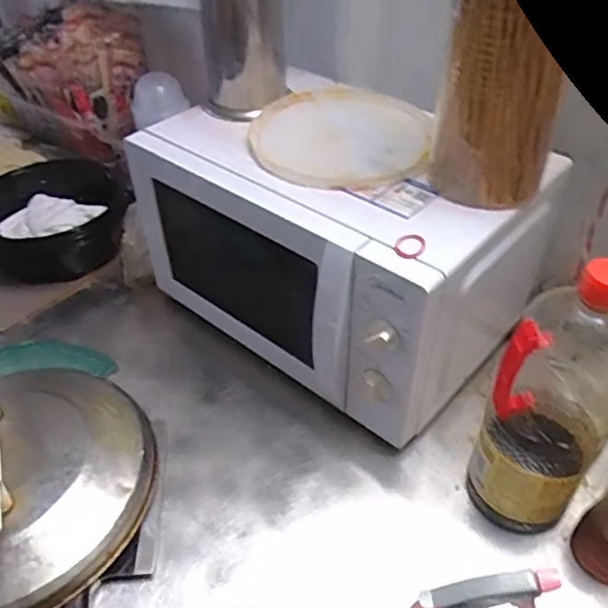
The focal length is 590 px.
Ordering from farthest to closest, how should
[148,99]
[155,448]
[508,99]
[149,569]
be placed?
[148,99] → [155,448] → [149,569] → [508,99]

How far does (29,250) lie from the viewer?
2.845 ft

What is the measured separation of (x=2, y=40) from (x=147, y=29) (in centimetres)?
33.0

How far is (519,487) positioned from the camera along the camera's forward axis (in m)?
0.57

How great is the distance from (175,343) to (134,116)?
464 mm

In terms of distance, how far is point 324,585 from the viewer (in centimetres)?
59.3

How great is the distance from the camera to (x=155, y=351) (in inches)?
30.43

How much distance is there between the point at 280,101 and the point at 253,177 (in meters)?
0.12

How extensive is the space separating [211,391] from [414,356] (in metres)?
0.29

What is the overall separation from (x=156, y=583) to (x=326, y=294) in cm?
32.5

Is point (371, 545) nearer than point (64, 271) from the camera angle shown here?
Yes

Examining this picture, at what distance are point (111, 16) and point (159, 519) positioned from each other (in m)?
0.82

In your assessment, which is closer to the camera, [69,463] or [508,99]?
[508,99]

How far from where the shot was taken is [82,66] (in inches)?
39.49

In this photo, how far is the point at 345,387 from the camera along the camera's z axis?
661 millimetres

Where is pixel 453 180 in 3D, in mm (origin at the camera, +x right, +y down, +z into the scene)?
(151, -125, 597)

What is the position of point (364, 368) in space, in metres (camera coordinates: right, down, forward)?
(0.063, 0.068, 0.619)

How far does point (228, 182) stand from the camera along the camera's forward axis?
697mm

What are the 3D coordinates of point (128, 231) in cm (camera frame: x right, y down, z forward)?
(-25.3, -10.4, 85.7)

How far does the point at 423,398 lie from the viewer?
0.62 m

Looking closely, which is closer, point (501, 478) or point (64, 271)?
point (501, 478)

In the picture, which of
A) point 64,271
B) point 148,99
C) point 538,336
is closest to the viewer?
point 538,336

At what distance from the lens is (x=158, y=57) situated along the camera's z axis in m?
1.06
